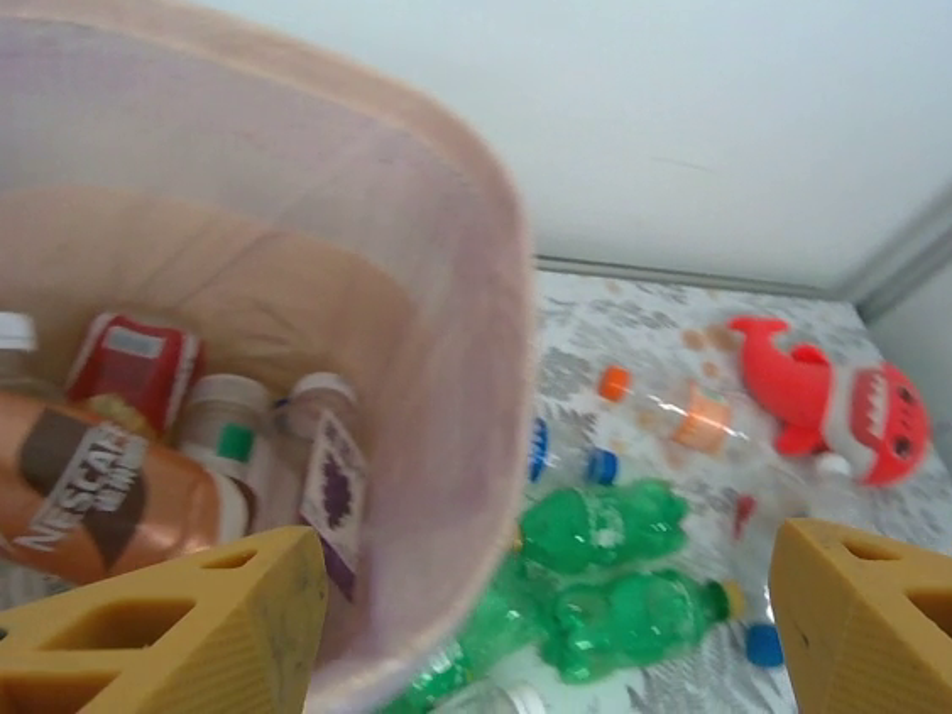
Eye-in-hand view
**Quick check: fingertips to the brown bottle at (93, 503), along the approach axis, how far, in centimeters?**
Close to 11.2 centimeters.

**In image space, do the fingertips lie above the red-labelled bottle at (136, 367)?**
No.

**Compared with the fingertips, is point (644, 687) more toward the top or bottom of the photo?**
Point (644, 687) is closer to the bottom edge than the fingertips.

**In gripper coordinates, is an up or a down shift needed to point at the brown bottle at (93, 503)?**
You'd move down.

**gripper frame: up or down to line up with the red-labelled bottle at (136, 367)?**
Shift down.

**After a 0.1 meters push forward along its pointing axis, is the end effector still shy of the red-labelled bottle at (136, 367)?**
yes

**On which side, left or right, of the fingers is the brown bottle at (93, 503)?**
Should be left.

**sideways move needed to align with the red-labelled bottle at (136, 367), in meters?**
Should be 0.212 meters left.

